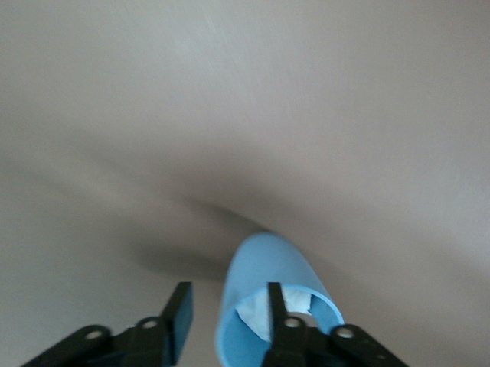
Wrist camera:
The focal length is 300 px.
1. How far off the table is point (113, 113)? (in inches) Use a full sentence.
Measured up from the table, point (113, 113) is at 0.0 inches.
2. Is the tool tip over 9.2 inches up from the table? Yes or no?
No.
